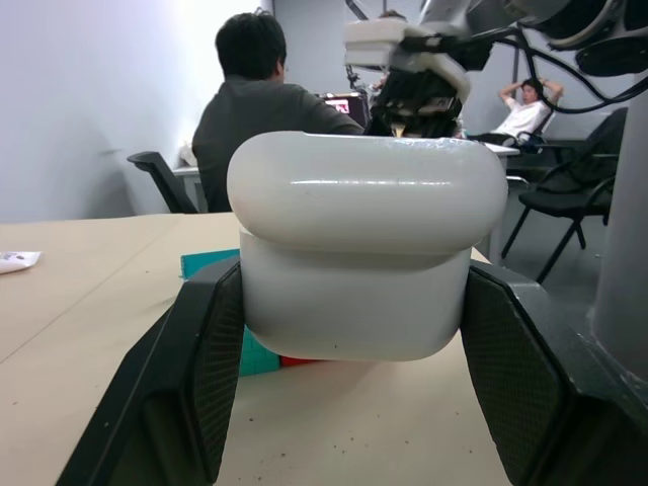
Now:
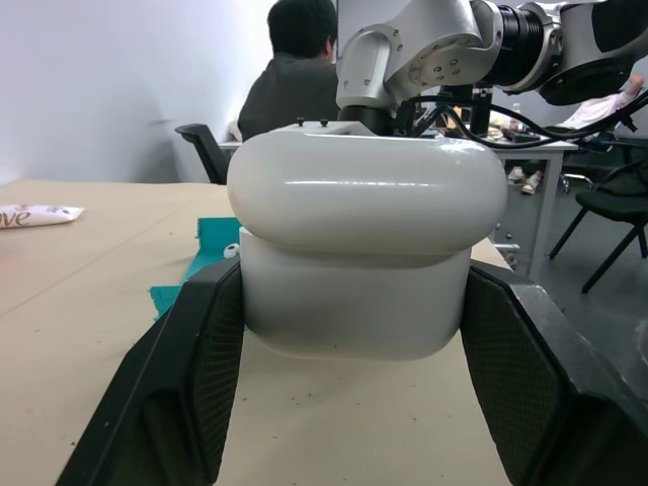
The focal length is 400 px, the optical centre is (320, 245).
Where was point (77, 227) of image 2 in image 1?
[36, 273]
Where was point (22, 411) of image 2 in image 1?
out of view
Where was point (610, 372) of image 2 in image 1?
on the gripper
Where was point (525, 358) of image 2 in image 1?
on the gripper
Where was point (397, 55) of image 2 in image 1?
moved
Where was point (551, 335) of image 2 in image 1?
on the gripper
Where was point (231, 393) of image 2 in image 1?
on the gripper
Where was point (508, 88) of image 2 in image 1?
moved
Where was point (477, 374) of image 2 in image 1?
on the gripper
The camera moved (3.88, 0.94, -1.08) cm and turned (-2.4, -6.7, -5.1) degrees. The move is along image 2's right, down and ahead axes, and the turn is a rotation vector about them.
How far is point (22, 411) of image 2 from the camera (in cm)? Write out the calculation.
In image 1: out of view, so can't triangulate
Estimated depth ≈ 22.0 cm
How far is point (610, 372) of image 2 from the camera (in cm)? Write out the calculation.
In image 1: it moves with the camera, so can't triangulate
Estimated depth ≈ 5.7 cm
